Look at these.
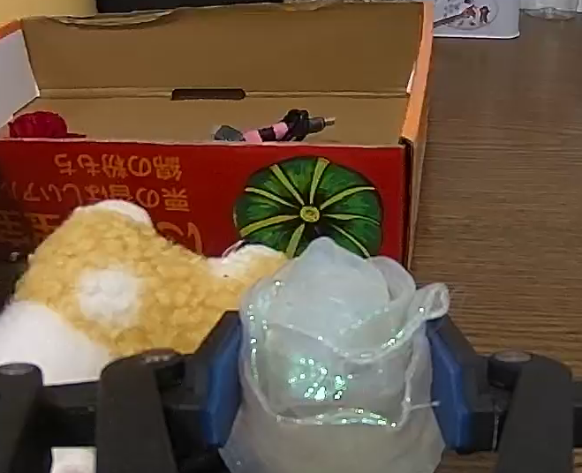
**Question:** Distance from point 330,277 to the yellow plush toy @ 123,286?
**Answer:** roughly 7.4 centimetres

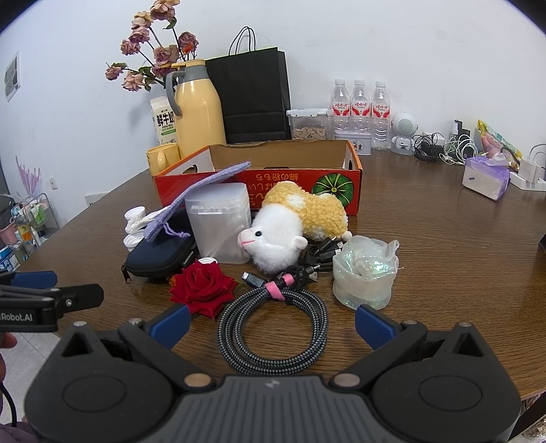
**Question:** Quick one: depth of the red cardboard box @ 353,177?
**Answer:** roughly 32.0 centimetres

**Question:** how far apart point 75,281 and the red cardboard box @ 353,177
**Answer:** roughly 41.6 centimetres

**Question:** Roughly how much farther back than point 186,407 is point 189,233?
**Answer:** roughly 23.1 centimetres

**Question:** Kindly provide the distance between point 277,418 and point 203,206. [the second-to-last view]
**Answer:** roughly 14.7 centimetres

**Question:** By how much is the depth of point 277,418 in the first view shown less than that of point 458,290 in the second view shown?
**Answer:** 8.8 centimetres

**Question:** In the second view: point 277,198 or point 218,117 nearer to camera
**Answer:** point 277,198

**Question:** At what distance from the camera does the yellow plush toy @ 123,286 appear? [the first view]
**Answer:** roughly 18.9 centimetres

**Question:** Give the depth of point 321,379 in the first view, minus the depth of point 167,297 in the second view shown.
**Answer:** -12.2 centimetres

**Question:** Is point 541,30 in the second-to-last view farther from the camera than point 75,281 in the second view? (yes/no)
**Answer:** yes

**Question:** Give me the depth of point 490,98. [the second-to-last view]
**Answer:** roughly 44.5 centimetres

